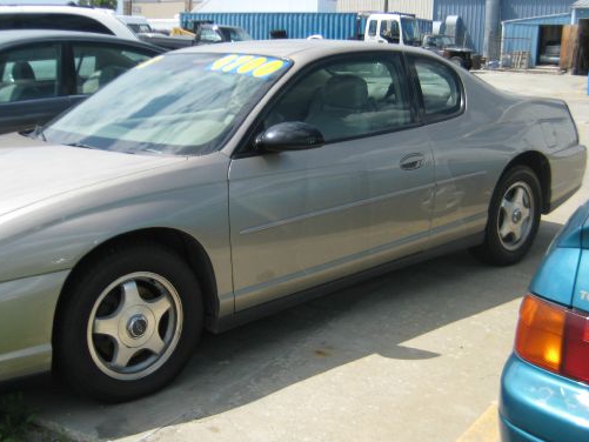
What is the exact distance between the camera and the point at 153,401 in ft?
10.7

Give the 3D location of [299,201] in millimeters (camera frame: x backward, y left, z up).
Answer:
(-3678, -22, 94)

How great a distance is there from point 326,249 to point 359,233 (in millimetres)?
245

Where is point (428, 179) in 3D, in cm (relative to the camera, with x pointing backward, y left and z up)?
(-436, -76, 24)

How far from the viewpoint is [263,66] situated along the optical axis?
3904 millimetres

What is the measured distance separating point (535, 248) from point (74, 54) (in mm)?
3941

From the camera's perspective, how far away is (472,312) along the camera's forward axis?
4.41 meters

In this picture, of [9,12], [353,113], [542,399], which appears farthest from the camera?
[9,12]

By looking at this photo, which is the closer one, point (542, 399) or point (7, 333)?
point (542, 399)

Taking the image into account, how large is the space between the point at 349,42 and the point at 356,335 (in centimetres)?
167

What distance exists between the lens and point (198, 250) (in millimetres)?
3344

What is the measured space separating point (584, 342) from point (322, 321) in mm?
2319

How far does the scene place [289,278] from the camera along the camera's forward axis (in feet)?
12.2

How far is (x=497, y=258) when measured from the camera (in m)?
5.11

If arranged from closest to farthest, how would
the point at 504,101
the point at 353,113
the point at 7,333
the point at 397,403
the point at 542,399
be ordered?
the point at 542,399, the point at 7,333, the point at 397,403, the point at 353,113, the point at 504,101

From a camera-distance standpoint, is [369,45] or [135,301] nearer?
[135,301]

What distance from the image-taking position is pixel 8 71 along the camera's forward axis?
5.77 metres

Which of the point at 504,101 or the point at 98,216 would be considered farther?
the point at 504,101

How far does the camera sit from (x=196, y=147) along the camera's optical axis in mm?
3491

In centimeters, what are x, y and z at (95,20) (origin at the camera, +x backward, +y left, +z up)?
(-836, 220, 222)

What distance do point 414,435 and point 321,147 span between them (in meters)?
1.49

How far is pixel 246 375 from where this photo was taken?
140 inches

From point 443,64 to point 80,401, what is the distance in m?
3.01
